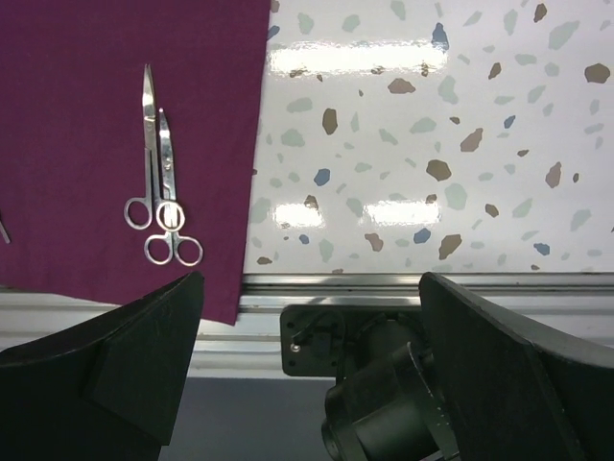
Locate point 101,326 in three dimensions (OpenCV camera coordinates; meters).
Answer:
(-0.051, 0.022, 0.090)

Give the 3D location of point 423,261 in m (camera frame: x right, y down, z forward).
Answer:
(0.096, 0.022, 0.334)

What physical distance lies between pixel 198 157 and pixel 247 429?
27.9 cm

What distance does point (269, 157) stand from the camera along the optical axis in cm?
31.6

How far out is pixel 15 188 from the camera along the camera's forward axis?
1.094 feet

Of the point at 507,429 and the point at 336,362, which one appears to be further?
the point at 336,362

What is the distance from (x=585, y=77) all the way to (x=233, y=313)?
0.349 meters

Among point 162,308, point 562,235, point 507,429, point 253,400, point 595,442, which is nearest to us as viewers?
point 595,442

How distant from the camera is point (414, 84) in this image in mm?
295

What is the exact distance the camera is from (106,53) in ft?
0.981

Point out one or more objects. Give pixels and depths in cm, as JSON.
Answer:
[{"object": "table", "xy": [432, 144], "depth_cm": 30.7}]

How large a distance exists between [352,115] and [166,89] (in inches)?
6.00

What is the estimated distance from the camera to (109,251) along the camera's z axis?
0.345 metres

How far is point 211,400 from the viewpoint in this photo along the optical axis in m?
0.383

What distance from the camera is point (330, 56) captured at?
292 millimetres

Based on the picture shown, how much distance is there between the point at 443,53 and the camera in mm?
288

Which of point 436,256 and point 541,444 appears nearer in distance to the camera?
point 541,444

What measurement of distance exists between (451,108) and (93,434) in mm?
305
